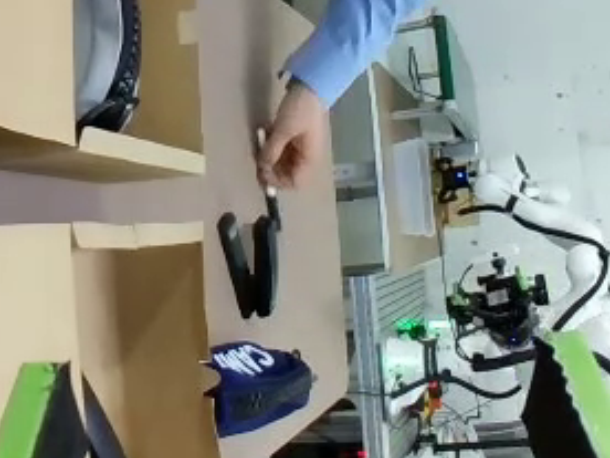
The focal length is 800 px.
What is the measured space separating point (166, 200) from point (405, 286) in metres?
1.929

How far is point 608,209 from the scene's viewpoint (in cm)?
348.4

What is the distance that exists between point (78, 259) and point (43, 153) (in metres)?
0.145

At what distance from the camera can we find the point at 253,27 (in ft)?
3.209

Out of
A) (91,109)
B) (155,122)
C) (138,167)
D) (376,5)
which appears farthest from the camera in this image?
(376,5)

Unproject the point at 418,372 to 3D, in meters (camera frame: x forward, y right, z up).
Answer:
(2.251, 0.325, -0.411)

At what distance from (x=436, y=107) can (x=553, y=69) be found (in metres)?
1.598

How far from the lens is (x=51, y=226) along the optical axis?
16.51 inches

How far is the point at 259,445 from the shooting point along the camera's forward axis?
892 mm

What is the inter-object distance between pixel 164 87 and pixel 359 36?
1.268ft

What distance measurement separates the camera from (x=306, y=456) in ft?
8.164

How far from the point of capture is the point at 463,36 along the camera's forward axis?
366.4cm

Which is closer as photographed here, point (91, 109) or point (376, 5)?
point (91, 109)

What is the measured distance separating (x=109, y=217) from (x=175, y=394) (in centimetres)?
15.1

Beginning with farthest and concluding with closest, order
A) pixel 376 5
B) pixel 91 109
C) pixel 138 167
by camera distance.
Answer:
1. pixel 376 5
2. pixel 138 167
3. pixel 91 109

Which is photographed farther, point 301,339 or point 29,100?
point 301,339

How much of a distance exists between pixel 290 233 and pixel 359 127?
1360 millimetres

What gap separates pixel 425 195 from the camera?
2398 mm

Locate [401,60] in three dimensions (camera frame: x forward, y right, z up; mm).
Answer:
(2416, 299, 513)

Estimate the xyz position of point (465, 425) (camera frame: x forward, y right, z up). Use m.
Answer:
(2.783, 0.574, -0.708)

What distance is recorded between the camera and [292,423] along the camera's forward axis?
3.275ft

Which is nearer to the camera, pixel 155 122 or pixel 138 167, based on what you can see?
pixel 138 167

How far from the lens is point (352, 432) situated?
2459mm
